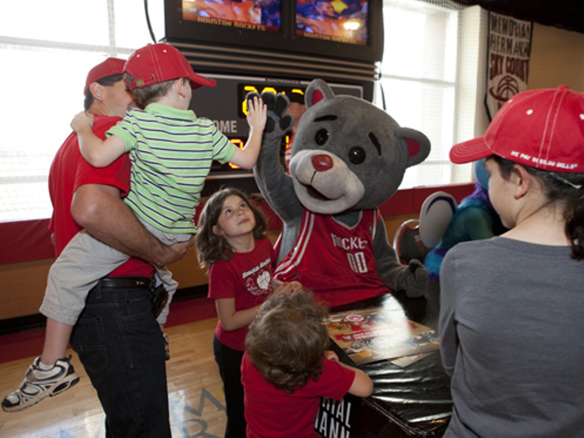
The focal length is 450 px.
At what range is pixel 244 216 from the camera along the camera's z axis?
1611 millimetres

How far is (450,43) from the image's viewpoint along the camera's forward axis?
225 inches

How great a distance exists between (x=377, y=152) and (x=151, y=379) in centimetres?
124

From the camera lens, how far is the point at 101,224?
1.09m

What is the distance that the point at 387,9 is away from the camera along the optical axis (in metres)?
5.12

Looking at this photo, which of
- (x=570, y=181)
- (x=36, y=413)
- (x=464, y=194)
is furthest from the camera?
(x=464, y=194)

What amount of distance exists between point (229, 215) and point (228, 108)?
1863mm

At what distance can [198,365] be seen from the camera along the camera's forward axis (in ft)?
8.68

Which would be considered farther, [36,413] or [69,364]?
[36,413]

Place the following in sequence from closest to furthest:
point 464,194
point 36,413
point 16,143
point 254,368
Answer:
point 254,368
point 36,413
point 16,143
point 464,194

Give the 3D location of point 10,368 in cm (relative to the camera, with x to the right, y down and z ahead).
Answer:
(-165, 88, 265)

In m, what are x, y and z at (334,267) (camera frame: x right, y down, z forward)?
(0.18, 0.20, 1.88)

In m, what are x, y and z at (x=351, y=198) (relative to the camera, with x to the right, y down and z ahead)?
(0.25, -0.09, 1.83)

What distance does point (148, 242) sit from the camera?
1.18 meters

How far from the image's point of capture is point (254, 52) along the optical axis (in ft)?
11.3

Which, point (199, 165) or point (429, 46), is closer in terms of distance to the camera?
point (199, 165)

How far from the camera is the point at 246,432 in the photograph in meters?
1.47

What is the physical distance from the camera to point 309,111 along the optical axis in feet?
6.63

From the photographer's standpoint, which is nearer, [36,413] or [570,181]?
[570,181]

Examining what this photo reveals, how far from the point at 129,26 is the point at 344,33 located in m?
1.78

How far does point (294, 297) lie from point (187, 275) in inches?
96.9

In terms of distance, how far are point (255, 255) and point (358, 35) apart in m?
2.97

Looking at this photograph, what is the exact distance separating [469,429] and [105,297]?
0.91 meters
